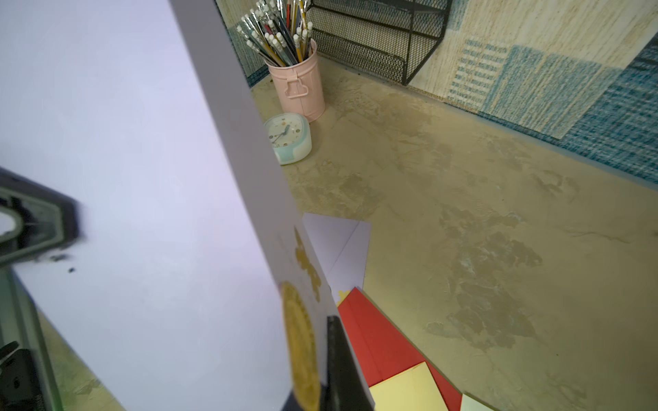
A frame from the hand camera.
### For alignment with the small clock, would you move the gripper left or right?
Left

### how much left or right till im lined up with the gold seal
0.7 cm to the left

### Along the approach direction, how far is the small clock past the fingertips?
36.2 cm

